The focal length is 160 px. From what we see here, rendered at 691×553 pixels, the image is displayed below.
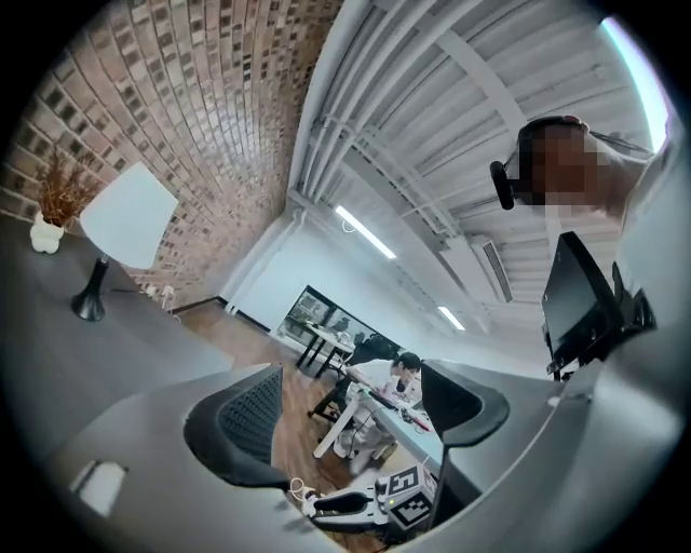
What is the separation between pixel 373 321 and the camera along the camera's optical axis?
12.677 feet

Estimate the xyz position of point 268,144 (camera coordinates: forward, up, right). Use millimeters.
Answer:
(1101, 1180, -718)

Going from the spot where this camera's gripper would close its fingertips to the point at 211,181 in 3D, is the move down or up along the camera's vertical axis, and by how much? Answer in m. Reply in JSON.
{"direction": "up", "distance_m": 0.743}

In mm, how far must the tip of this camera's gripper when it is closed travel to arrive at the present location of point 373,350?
1989

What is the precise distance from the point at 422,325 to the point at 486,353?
1900mm

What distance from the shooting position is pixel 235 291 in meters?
2.79

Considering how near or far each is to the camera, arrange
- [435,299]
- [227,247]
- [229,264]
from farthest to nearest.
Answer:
[435,299] → [229,264] → [227,247]

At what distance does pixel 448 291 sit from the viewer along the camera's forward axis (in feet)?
10.74

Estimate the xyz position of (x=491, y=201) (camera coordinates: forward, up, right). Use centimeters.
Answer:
(137.8, 86.2, 157.7)

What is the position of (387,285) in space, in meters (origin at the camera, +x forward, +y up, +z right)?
(4.012, -0.179, 0.920)

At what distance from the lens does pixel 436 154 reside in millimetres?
1353

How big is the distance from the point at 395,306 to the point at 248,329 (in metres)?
3.37

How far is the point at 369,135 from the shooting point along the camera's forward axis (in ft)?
4.34

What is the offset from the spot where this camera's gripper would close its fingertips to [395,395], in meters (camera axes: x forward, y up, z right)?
(0.982, -0.865, 0.347)

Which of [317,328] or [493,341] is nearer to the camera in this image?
[317,328]

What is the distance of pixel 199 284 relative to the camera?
1.65 m

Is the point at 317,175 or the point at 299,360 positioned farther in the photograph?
the point at 299,360

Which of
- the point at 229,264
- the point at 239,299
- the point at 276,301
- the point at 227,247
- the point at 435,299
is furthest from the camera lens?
the point at 435,299

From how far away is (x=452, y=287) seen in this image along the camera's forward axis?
2777mm

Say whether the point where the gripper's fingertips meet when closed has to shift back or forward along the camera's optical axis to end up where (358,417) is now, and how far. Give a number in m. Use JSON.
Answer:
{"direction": "forward", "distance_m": 0.977}

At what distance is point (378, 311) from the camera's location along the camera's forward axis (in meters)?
3.93

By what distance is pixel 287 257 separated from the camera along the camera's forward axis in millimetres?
3113

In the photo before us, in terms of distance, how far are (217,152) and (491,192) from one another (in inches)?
95.56

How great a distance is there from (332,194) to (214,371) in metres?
3.10

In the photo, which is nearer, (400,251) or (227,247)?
(227,247)

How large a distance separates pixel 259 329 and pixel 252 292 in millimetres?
757

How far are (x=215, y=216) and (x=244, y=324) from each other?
213.1 cm
